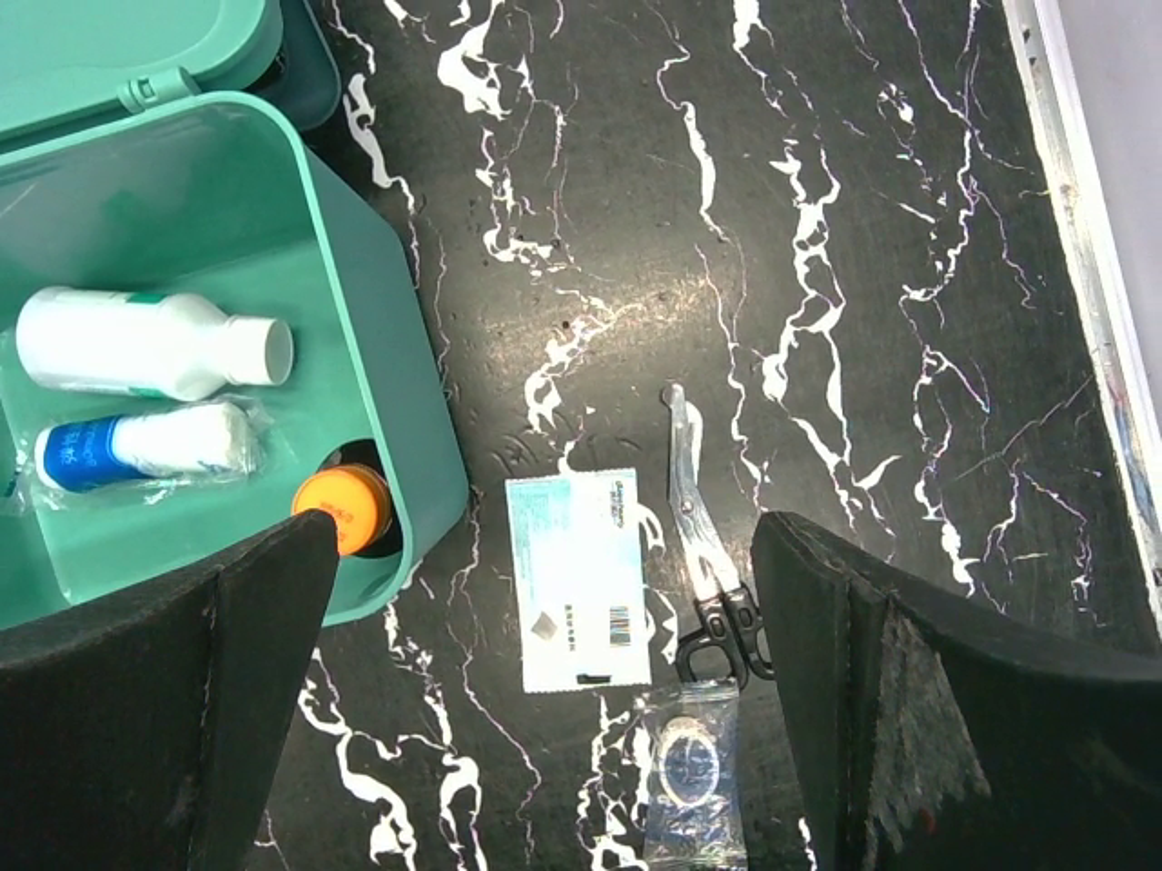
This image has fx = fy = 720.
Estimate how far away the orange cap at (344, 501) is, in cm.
23.5
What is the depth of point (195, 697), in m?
0.091
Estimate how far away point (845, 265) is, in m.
0.322
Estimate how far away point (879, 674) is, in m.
0.091
